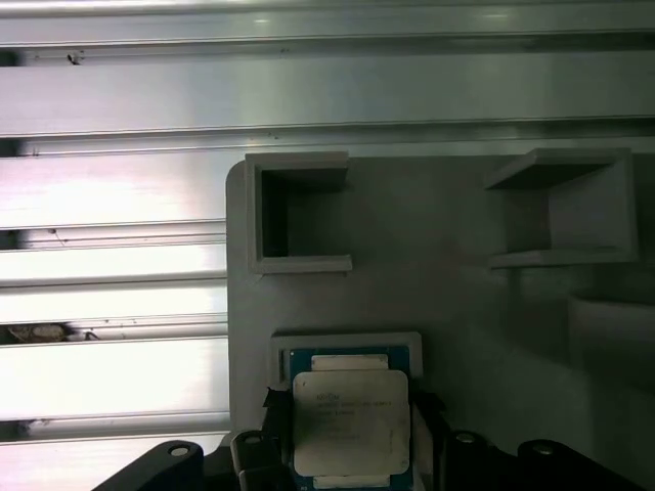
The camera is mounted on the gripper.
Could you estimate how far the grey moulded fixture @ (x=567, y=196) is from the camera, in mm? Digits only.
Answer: 155
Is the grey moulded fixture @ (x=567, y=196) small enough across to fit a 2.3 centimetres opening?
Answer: no
